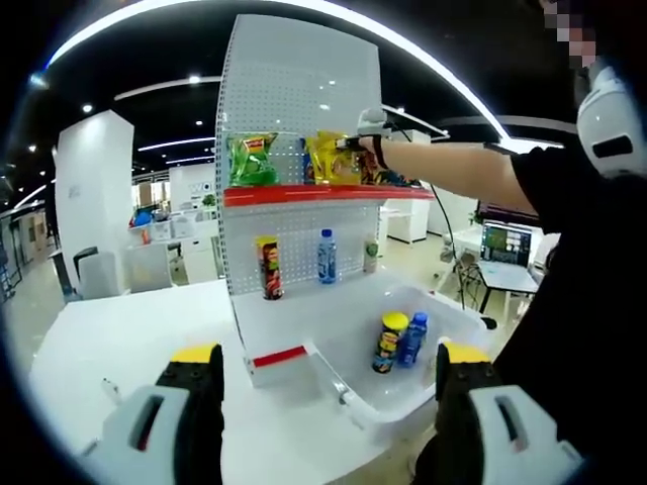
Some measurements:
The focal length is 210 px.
1. What's the spatial distance between the surface at (x=373, y=227) and the surface at (x=317, y=330), in inches? A rough figure will do. Tell me briefly.
Taking depth into account, the surface at (x=373, y=227) and the surface at (x=317, y=330) are 25in apart.
2. How far back from the lens is the surface at (x=317, y=330), in inches? A rough figure will do. Tell me briefly.
Seen from the camera, the surface at (x=317, y=330) lies at a depth of 19in.
3. distance from camera to the surface at (x=253, y=101), in inches? A rough figure will do. Tell me briefly.
The surface at (x=253, y=101) is at a depth of 23in.
4. How far away does the surface at (x=469, y=205) sit from the point where this was shot, in inches? A rough figure will do. Tell me briefly.
The depth of the surface at (x=469, y=205) is 168in.
5. How far are the surface at (x=420, y=150) and the surface at (x=290, y=159) from each other, in inches? A rough figure will do. Tell me briefly.
The segment joining the surface at (x=420, y=150) and the surface at (x=290, y=159) has a length of 19in.
